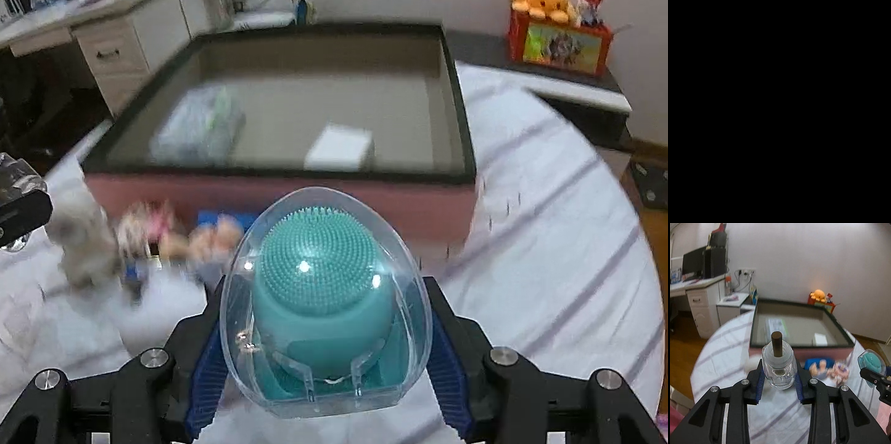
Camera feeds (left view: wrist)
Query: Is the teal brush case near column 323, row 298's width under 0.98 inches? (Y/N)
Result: N
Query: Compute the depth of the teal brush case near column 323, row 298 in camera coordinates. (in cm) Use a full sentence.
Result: The depth of the teal brush case near column 323, row 298 is 9.3 centimetres.
